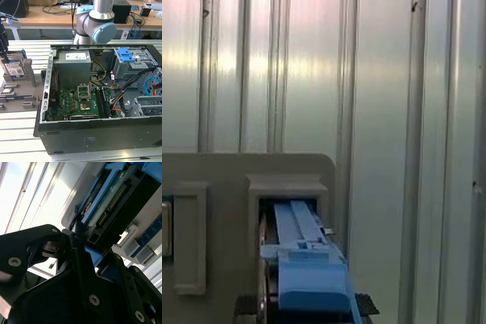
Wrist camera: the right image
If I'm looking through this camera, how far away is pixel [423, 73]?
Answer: Approximately 27.8 centimetres.
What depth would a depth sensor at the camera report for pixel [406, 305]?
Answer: Approximately 28.8 centimetres.
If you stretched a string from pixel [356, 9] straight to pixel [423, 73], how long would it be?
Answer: Approximately 5.4 centimetres.
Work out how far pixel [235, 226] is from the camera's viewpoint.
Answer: Approximately 26.0 centimetres.
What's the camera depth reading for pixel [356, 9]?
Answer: Approximately 27.1 centimetres.
